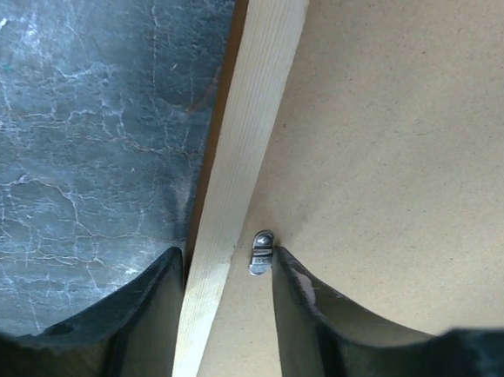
- Tell me the gap between the fingertips and the small metal clip. Answer in cm.
= 1.7
